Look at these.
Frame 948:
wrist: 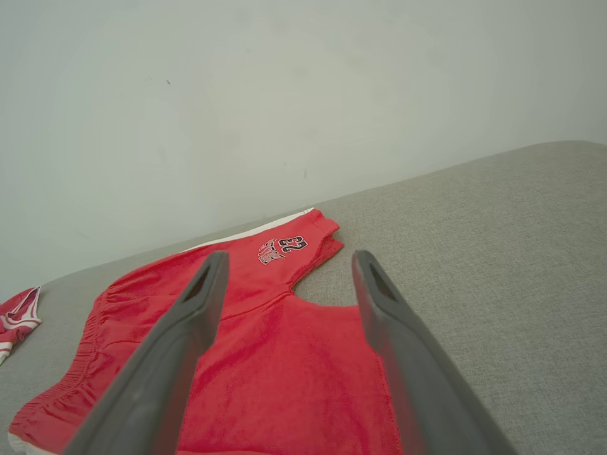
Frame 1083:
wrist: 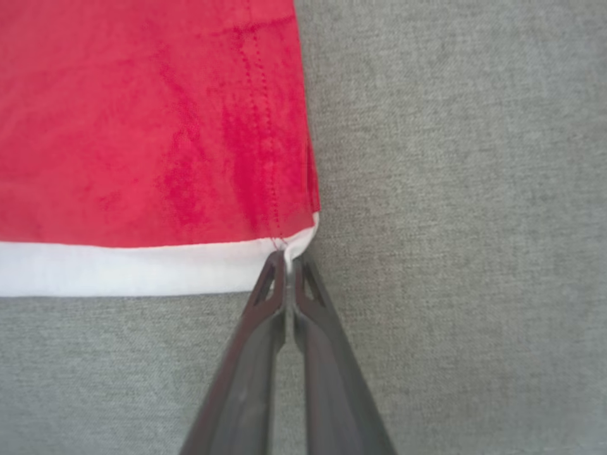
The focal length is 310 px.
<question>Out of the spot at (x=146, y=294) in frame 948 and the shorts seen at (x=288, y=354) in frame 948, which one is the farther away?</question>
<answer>The spot at (x=146, y=294) in frame 948.</answer>
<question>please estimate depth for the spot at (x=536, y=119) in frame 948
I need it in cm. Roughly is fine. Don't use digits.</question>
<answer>Fifty-five centimetres.</answer>
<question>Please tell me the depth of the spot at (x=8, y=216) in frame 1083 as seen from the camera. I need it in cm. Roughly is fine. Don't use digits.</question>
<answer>Ten centimetres.</answer>
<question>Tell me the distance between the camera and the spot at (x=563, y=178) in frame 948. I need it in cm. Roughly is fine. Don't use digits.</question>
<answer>Thirty-four centimetres.</answer>
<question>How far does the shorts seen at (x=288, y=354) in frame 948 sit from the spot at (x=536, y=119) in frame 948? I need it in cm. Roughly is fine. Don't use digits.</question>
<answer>Sixty centimetres.</answer>
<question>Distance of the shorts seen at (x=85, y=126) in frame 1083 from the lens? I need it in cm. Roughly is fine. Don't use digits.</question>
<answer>Ten centimetres.</answer>
